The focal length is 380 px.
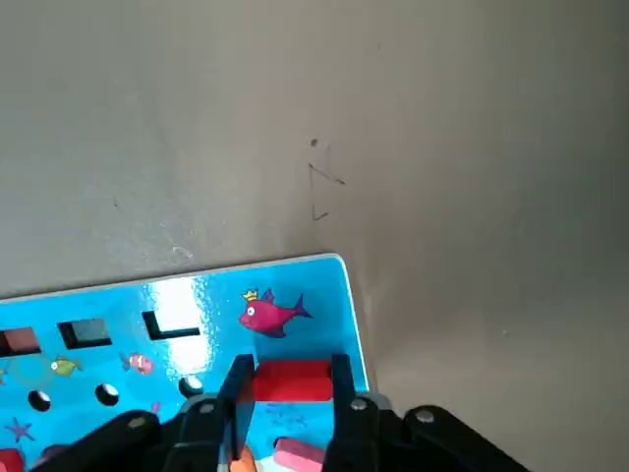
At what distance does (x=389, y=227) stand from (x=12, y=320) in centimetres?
18.1

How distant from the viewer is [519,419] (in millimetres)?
161

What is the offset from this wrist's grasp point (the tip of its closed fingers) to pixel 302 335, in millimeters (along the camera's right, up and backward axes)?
(3, 13, -5)

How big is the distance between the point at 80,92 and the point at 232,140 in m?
0.066

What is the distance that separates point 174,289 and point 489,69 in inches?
5.88

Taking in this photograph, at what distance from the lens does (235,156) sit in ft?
0.494

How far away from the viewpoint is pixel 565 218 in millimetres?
139

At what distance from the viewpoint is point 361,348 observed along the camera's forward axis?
16.0 cm

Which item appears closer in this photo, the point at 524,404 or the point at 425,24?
the point at 425,24

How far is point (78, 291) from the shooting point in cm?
17.2

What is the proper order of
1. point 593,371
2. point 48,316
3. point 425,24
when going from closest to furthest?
point 425,24 < point 593,371 < point 48,316

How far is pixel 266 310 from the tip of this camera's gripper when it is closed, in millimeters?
27

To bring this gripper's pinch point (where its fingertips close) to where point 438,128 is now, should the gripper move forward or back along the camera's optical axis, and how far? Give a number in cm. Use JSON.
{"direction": "back", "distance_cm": 1.8}

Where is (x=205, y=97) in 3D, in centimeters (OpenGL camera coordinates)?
(-4.2, 5.4, -14.7)

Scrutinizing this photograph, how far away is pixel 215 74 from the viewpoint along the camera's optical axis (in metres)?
0.144

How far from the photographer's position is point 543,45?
127mm

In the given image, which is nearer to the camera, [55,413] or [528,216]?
[528,216]

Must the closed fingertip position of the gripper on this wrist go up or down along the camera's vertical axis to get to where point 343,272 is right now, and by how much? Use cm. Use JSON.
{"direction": "up", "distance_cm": 4.1}

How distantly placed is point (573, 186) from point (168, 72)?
0.157 meters

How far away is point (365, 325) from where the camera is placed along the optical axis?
16.0 centimetres

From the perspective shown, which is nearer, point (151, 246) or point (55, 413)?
point (151, 246)

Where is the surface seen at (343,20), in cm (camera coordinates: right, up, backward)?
(1.0, 7.7, -13.3)

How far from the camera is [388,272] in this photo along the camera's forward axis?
6.03 inches

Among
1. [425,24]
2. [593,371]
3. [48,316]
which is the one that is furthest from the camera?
[48,316]

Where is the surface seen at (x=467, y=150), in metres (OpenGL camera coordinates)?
(0.055, 0.032, -0.138)

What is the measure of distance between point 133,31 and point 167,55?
0.052 ft

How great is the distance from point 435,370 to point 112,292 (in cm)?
14.5
